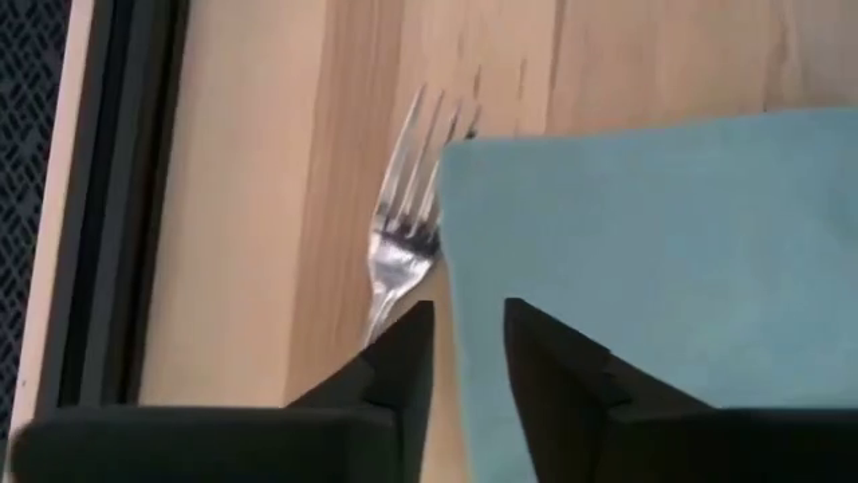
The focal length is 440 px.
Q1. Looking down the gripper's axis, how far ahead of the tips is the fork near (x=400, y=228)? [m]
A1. 0.056 metres.

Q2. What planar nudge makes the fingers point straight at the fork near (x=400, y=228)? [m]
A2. 0.022 metres to the left, then 0.007 metres up.

